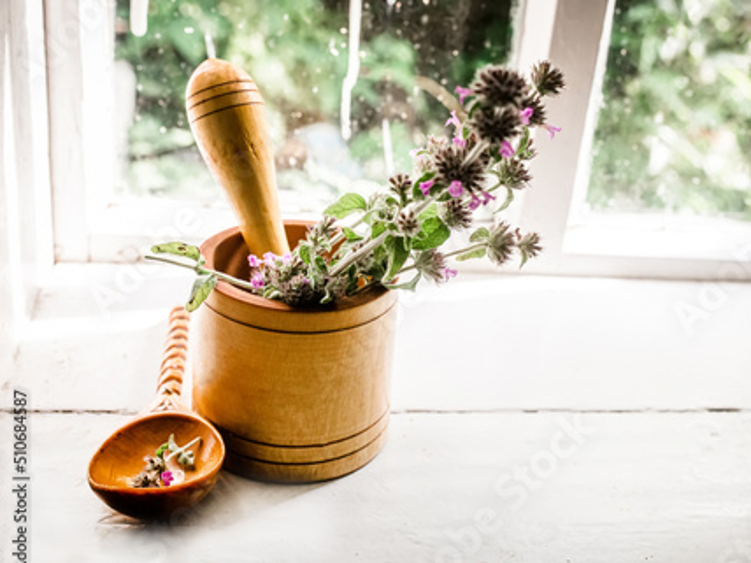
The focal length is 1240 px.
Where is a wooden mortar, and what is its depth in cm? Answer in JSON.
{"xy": [292, 374], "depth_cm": 56.8}
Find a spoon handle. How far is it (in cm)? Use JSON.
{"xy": [172, 362], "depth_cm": 64.3}
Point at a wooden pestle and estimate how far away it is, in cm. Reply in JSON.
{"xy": [237, 149], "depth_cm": 58.0}
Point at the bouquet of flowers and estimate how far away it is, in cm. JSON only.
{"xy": [414, 206], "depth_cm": 54.3}
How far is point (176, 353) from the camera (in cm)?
64.9
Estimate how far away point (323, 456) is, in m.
0.603
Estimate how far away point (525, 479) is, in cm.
64.2
